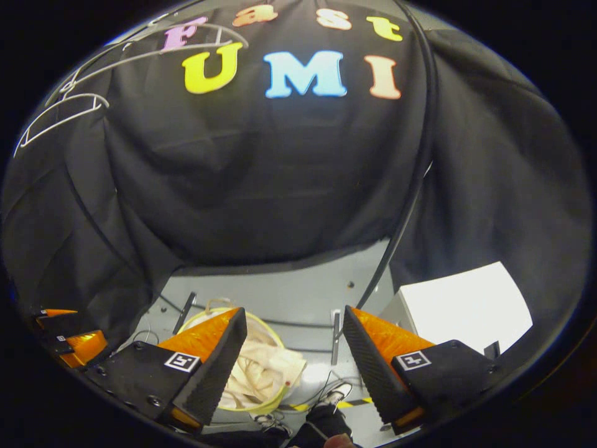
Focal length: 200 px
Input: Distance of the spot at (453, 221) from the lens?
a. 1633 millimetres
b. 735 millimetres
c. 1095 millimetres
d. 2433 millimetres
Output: b.
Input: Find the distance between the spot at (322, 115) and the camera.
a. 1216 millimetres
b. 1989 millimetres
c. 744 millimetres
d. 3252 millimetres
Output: c.
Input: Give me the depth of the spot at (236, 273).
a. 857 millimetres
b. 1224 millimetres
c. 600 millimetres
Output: b.
